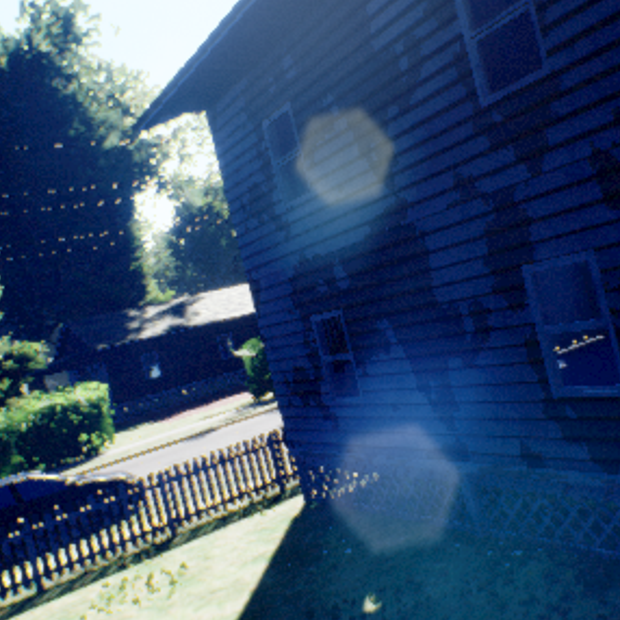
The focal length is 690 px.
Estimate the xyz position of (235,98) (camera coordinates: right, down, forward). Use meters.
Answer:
(-1.34, -3.92, 12.92)

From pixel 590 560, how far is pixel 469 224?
14.0 feet

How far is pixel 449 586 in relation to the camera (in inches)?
330

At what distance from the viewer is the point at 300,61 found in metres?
10.9

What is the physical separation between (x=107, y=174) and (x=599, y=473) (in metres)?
50.7

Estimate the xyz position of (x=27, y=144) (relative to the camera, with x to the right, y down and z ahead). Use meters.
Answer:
(-20.39, -12.14, 52.27)

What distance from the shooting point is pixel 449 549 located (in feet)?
31.2

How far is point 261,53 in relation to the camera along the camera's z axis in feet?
37.9

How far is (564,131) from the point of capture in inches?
279

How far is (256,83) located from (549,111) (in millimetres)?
6334

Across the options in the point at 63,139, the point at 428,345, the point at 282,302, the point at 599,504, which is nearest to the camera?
the point at 599,504

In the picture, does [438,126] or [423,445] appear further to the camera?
[423,445]

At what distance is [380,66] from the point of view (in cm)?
933

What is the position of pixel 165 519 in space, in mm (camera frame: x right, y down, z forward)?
(-3011, 4445, 15171)

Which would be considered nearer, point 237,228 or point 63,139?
point 237,228

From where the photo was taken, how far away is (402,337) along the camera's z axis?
10177 millimetres

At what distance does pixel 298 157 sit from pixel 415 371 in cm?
451

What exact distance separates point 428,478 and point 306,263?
4.13 meters

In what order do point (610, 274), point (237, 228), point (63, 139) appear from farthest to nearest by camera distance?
point (63, 139) → point (237, 228) → point (610, 274)

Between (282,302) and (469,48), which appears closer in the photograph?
(469,48)

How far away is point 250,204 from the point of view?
1330 cm

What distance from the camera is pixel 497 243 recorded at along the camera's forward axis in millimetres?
8207

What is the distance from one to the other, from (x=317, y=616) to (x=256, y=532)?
4.32m
